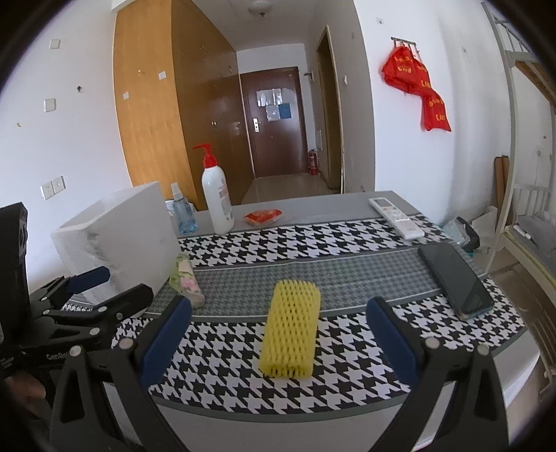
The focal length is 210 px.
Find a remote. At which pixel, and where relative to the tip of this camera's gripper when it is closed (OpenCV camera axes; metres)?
(396, 217), offset (0.241, -0.075, 0.258)

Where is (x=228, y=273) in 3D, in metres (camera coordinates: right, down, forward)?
(-0.081, 0.059, 0.337)

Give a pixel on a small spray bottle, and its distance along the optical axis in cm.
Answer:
(181,214), 46.8 cm

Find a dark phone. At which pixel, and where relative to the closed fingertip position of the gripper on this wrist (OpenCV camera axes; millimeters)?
(455, 280), offset (254, 26, 93)

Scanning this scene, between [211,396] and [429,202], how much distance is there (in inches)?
67.97

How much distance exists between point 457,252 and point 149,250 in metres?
0.511

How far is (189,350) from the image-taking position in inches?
8.36

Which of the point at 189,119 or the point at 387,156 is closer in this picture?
the point at 387,156

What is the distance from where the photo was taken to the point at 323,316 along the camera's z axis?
240 millimetres

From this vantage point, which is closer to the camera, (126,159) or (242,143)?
(126,159)

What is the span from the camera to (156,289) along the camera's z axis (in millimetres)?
302

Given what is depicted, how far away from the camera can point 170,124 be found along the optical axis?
3.957 feet

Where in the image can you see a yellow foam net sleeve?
(291, 330)

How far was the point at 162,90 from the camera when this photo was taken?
1066 mm

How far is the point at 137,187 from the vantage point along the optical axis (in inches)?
12.83

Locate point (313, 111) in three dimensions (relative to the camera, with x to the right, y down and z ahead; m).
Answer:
(0.605, -2.152, 3.177)

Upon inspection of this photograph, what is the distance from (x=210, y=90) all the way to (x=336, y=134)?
1.626 metres

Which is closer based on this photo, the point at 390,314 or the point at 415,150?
the point at 390,314

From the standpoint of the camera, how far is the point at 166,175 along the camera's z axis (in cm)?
140.1

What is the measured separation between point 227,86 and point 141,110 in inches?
64.12

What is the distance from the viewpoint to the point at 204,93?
1.562m
